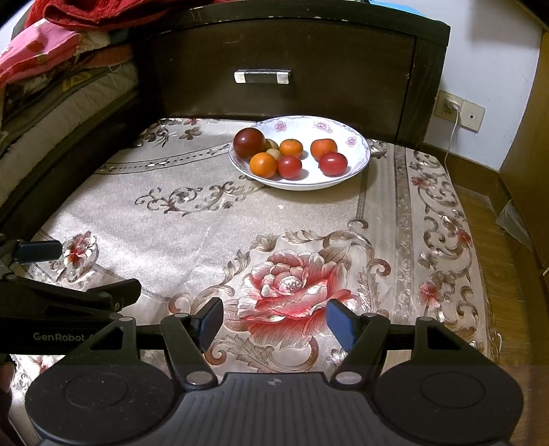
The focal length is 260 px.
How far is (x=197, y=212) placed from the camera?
0.280 m

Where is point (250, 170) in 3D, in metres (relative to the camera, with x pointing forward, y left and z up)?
(0.285, 0.029, 0.082)

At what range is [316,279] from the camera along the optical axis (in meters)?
0.217

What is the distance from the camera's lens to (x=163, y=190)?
30.9 cm

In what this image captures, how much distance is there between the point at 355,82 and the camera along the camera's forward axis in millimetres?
309

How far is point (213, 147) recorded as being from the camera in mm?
370

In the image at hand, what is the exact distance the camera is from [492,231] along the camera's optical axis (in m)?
0.586

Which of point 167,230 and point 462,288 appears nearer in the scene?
point 462,288

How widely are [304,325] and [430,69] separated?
36.8 centimetres

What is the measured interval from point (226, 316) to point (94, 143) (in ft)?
1.311

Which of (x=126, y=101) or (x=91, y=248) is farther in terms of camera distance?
(x=126, y=101)

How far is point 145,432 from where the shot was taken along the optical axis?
0.113ft

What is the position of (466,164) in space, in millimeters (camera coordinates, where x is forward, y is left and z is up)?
(647, -637, 259)

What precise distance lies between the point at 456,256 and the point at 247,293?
216 mm

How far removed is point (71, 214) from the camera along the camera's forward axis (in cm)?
28.4

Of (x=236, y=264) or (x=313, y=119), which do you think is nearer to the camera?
(x=236, y=264)

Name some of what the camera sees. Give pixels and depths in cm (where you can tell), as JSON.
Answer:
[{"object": "dark red fruit", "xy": [249, 143], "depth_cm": 28.9}, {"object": "bowl", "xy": [357, 161]}]

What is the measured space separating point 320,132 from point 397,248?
0.698ft
